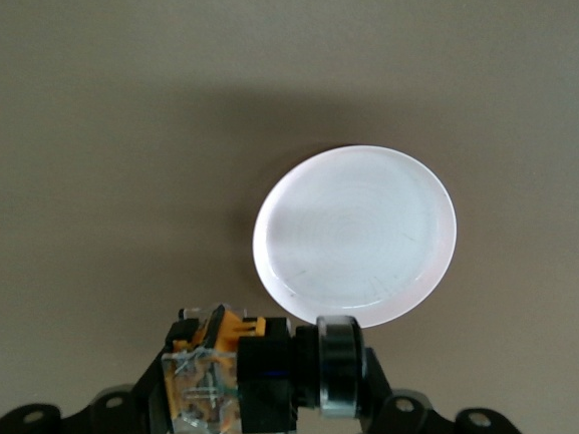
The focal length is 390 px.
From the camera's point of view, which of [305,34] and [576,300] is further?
[576,300]

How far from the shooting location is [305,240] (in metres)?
0.36

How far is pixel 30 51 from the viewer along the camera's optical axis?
29.8cm

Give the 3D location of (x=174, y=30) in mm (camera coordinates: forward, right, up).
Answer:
(296, -87, 141)

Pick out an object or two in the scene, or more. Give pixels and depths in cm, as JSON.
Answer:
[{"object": "orange switch", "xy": [220, 381], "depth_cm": 12.4}]

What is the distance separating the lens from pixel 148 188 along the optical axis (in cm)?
34.0

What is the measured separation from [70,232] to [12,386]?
0.666ft

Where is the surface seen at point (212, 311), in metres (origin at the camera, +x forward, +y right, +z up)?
(0.141, -0.028, -0.034)

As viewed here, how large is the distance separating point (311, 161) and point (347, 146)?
0.105ft

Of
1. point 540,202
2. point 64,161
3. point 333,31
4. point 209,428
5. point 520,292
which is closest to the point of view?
point 209,428

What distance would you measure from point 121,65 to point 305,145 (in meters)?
0.16

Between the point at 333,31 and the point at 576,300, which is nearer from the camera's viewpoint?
the point at 333,31

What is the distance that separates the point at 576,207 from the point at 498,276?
9.6cm

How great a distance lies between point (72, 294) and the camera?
0.38 metres

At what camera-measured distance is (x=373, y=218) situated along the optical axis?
355 mm

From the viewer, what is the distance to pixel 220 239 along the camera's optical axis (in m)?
0.36

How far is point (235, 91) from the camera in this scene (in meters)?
0.31

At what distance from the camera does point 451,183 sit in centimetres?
34.8
